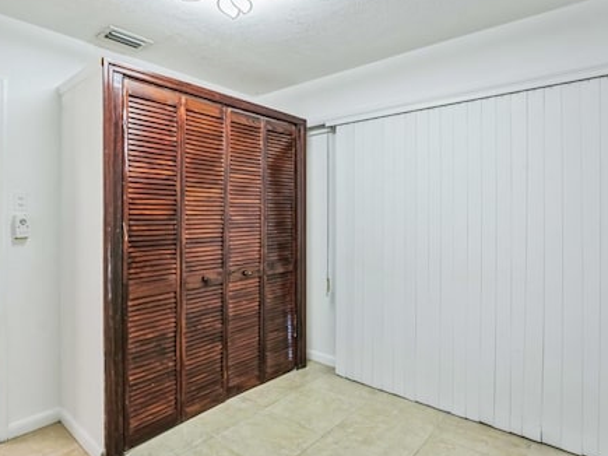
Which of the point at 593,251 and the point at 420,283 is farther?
the point at 420,283

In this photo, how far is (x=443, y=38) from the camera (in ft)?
8.51

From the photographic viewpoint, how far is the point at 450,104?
8.60 ft

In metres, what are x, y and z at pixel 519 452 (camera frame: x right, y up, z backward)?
(1.13, -1.19, -2.32)

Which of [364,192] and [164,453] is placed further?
[364,192]

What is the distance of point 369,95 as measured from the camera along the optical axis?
2.99 m

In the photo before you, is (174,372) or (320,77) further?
(320,77)

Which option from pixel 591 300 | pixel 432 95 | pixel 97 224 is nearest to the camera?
pixel 97 224

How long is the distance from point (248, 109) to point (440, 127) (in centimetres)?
130

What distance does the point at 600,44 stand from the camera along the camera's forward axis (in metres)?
2.19

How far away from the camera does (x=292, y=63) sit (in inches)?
114

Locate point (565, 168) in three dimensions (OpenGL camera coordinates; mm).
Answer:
(1390, 329, -2301)

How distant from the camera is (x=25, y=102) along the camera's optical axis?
6.87 feet

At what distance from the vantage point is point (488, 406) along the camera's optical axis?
102 inches

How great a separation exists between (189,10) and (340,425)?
8.41ft

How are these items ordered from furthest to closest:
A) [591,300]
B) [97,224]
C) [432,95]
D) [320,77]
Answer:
[320,77] > [432,95] > [591,300] > [97,224]

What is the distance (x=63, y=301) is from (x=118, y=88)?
1326 millimetres

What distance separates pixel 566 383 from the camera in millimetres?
2353

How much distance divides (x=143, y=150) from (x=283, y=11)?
3.58ft

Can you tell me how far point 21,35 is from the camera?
2.05m

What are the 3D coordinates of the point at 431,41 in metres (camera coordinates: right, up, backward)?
(0.81, 1.22, -2.62)

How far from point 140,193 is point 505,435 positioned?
249 centimetres

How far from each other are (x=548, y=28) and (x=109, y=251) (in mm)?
2679
